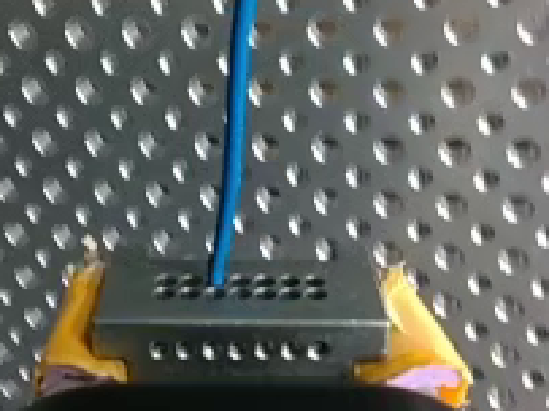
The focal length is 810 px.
Am I right that the connector at column 242, row 309 is closer to the camera than the point at column 260, row 174, or not? Answer yes or no. Yes.
In this image, which is closer: the point at column 223, row 369 or the point at column 274, row 128? Reply in plain English. The point at column 223, row 369, by the look of it.
Is the point at column 228, row 331 nearer to the point the photo was taken from than the point at column 185, row 193? Answer yes or no. Yes.
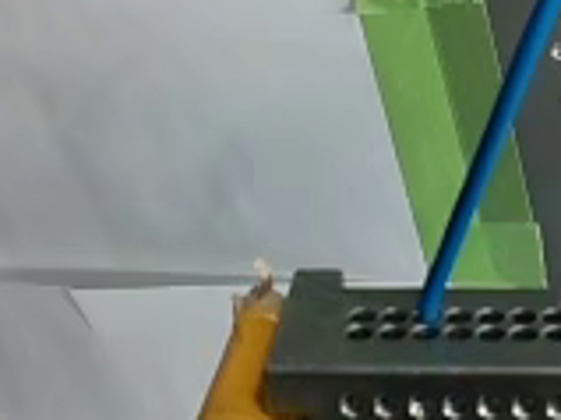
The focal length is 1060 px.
Am I right that the point at column 12, row 414 is closer to the camera than the point at column 365, row 181, or not? Answer yes or no. No.
In this image, which is closer: the point at column 171, row 188 or the point at column 329, row 5? Reply in plain English. The point at column 329, row 5, by the look of it.
Is the point at column 29, row 47 nearer to the point the photo was taken from than the point at column 26, row 319? Answer yes or no. Yes.
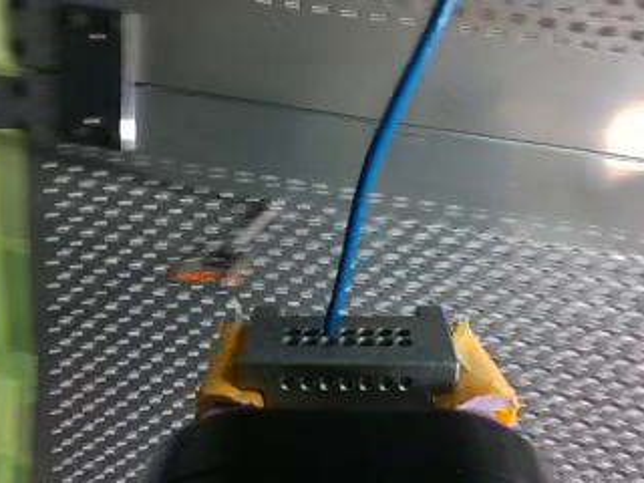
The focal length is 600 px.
Am I right that the point at column 584, row 246 is closer to the camera than the small orange-tipped clip at column 210, row 268, or not? Answer yes or no. No.
